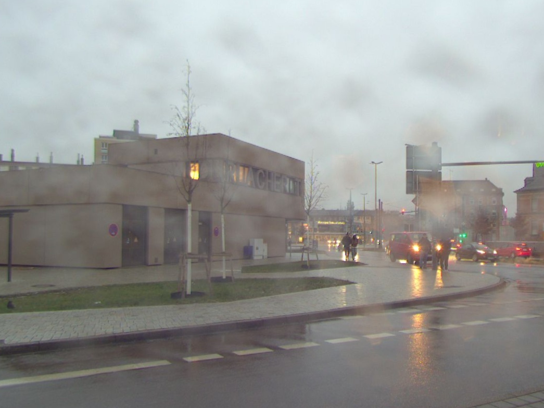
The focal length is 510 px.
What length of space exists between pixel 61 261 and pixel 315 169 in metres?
13.0

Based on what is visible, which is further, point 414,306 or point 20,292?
point 20,292

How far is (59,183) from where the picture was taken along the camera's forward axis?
24.6 m

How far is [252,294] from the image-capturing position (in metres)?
12.8

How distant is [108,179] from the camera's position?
2351cm

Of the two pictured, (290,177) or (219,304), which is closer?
(219,304)

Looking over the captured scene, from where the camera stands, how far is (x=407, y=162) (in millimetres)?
25935

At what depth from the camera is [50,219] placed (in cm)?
2468

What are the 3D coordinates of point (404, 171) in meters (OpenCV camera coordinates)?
(6.75, -1.56, 25.84)

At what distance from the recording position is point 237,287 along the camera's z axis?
15485 mm

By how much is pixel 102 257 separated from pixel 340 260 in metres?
12.4

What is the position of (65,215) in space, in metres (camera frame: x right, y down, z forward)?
(-9.61, 0.50, 24.42)

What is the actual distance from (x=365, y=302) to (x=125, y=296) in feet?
21.1

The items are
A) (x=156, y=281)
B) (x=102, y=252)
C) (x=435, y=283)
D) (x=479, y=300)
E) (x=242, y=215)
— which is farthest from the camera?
(x=242, y=215)

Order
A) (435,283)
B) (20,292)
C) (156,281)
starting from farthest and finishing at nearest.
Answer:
1. (156,281)
2. (20,292)
3. (435,283)

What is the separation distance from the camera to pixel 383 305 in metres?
10.8

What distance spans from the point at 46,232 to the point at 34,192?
204cm

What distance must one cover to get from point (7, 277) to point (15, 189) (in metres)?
8.32

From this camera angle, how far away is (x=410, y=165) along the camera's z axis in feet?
84.9

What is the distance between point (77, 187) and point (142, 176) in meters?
3.02

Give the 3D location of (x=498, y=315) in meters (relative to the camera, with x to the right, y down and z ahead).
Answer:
(4.02, 1.90, 8.87)

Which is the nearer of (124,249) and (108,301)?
(108,301)

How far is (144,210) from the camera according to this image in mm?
25866
